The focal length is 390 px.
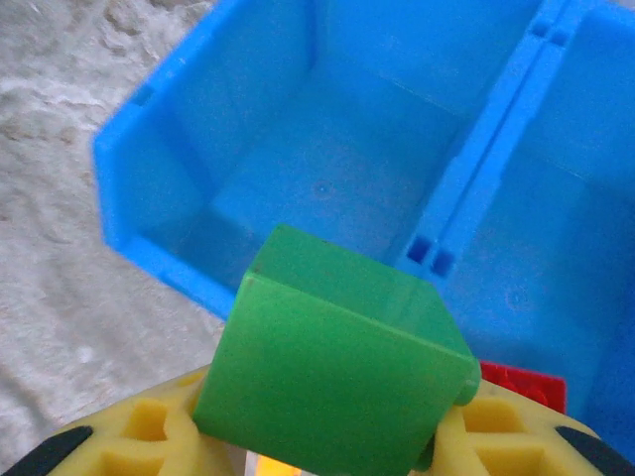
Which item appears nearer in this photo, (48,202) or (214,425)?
(214,425)

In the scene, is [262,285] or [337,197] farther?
[337,197]

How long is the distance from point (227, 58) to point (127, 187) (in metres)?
0.089

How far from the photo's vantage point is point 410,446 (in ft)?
0.218

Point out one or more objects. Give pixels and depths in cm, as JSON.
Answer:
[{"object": "green brick", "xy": [332, 391], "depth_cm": 6.5}]

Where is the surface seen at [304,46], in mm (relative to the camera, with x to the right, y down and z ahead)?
(-11, -143, 286)

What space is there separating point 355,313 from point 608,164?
0.941ft

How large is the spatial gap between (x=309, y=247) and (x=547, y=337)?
0.771ft

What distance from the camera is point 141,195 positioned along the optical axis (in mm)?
207

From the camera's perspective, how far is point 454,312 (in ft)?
0.837

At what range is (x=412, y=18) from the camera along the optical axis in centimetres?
25.3

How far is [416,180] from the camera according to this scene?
11.21 inches

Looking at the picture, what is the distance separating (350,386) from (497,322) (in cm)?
22.3

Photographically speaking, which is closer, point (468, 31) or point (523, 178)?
point (468, 31)

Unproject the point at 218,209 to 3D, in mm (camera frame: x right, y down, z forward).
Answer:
(-71, -20, 275)

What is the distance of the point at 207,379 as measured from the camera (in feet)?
0.216

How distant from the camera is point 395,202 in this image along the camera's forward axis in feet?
0.917

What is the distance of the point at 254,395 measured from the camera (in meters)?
0.066
